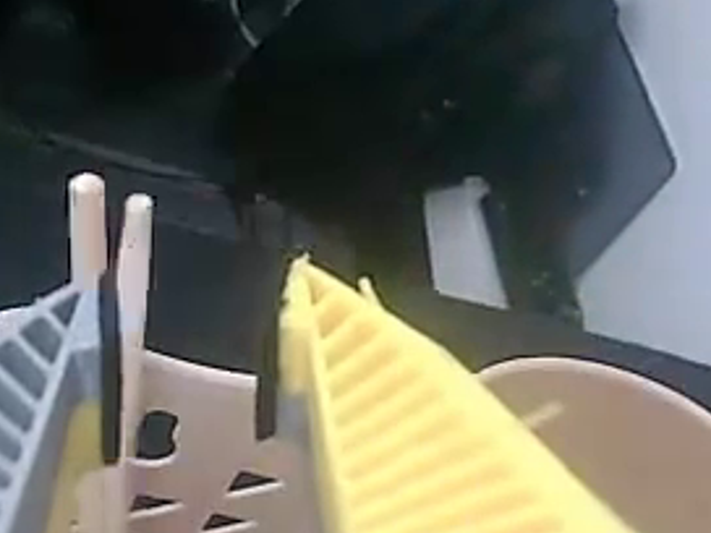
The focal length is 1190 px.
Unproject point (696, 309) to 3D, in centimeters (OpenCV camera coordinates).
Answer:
(28.2, 3.3, 103.8)

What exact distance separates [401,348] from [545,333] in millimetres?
390

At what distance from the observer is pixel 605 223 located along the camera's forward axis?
3.825 feet

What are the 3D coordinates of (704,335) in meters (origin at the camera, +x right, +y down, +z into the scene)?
(0.285, 0.054, 1.029)

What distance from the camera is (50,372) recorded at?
10.8 centimetres

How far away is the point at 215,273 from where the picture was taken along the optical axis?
1.419ft

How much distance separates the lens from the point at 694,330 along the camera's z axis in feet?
3.42

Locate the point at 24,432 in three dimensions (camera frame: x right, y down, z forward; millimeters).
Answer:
(-28, 14, 101)

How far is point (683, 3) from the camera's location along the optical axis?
3.453 ft

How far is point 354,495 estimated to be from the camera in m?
0.10

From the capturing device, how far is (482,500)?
0.10m

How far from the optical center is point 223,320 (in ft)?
1.38

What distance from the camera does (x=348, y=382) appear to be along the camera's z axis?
0.11 m
